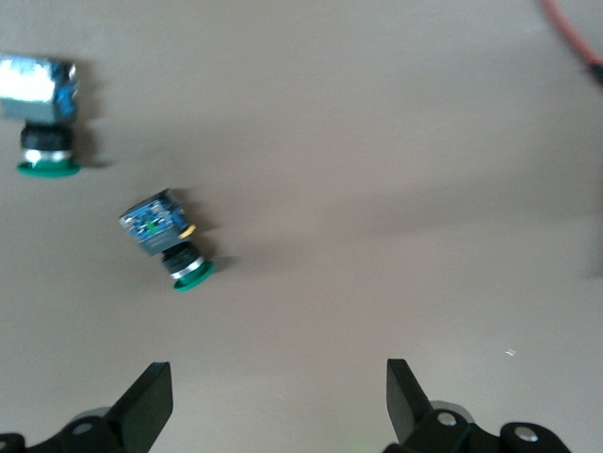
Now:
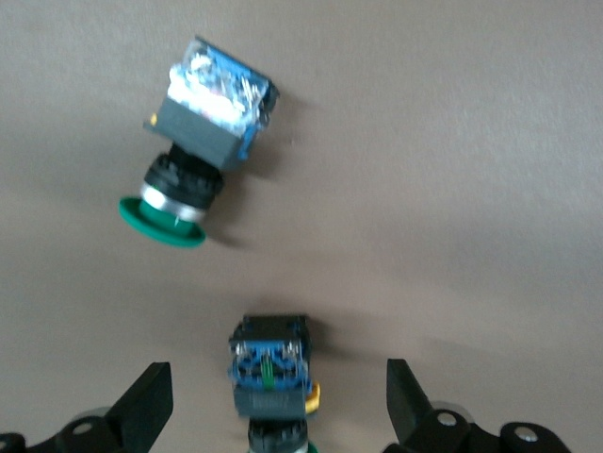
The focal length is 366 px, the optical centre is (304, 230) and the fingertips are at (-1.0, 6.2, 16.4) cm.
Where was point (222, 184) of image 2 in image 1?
[72, 131]
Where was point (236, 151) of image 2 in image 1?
[58, 109]
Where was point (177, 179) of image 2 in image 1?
[36, 138]
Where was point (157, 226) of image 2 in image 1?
[45, 169]
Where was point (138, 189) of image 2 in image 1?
[21, 155]
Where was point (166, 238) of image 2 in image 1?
[53, 173]
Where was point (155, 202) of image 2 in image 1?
[36, 157]
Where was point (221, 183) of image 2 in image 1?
[70, 131]
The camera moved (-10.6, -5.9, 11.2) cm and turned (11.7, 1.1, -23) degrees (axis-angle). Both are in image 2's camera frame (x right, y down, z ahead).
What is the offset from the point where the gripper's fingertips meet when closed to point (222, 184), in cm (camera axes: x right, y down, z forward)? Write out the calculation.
Same point in image 1: (72, 131)
Lens distortion: small
Corrected for the turn = (72, 131) rotated by (-11.7, -1.1, 23) degrees = (116, 126)
Disparity in x = 116 - 222 = -106 px
Pixels from centre = 116 - 304 = -188 px
Depth = (focal length · move right - pixels from centre · move ahead) / disparity = (366 · (-10.6) - (-188) · 11.2) / (-106) = (-3879.6 - (-2105.6)) / (-106) = -1774 / (-106) = 16.7 cm
Right of the camera = (x - centre x) · depth / focal length = (222 - 304) · 16.7 / 366 = -3.7 cm
Down from the camera = (y - centre y) · depth / focal length = (184 - 230) · 16.7 / 366 = -2.1 cm
Offset = (right, down, depth) - fingertips = (-3.7, -2.1, 16.7) - (-1.0, 6.2, 16.4) = (-2.7, -8.3, 0.3) cm
Between the fingers? no
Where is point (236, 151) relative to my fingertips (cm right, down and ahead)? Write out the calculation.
Same point in image 1: (58, 109)
Lens distortion: small
Corrected for the turn = (58, 109) rotated by (-11.7, -1.1, 23) degrees = (114, 104)
Disparity in x = 114 - 236 = -122 px
Pixels from centre = 114 - 304 = -190 px
Depth = (focal length · move right - pixels from centre · move ahead) / disparity = (366 · (-10.6) - (-190) · 11.2) / (-122) = (-3879.6 - (-2128)) / (-122) = -1751.6 / (-122) = 14.4 cm
Right of the camera = (x - centre x) · depth / focal length = (236 - 304) · 14.4 / 366 = -2.7 cm
Down from the camera = (y - centre y) · depth / focal length = (151 - 230) · 14.4 / 366 = -3.1 cm
Offset = (right, down, depth) - fingertips = (-2.7, -3.1, 14.4) - (-1.0, 6.2, 16.4) = (-1.7, -9.3, -2.0) cm
Between the fingers? no
